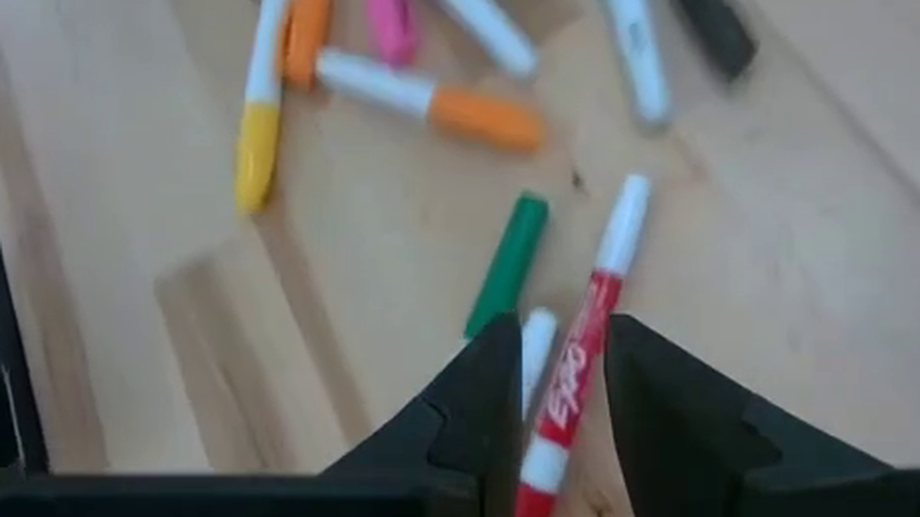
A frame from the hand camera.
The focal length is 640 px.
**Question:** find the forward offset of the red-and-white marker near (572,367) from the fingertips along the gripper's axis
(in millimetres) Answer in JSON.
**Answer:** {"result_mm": 53}

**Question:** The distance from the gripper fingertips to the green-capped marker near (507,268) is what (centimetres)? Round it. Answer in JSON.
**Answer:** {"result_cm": 8}

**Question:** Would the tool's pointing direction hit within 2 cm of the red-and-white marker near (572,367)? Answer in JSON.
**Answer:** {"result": false}

